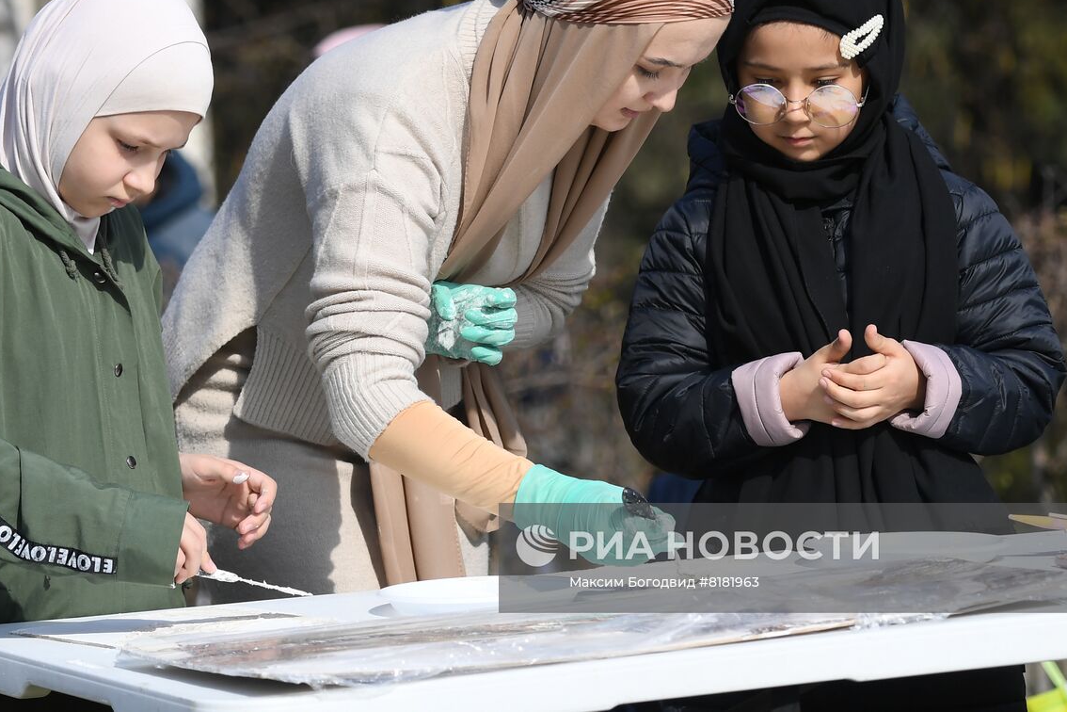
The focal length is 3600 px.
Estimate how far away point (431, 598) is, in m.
3.37
